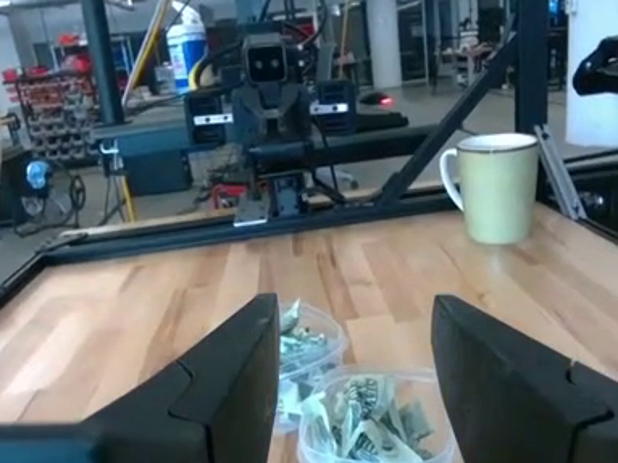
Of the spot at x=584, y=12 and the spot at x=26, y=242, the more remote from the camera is the spot at x=26, y=242.
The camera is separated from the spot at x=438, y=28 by 3370 mm.
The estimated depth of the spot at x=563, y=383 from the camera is 68 mm.
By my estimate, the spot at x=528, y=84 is 656 mm from the camera.
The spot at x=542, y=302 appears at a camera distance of 379 mm.
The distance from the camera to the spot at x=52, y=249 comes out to 588 mm.
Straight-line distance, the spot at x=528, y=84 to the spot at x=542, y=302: 381 mm.
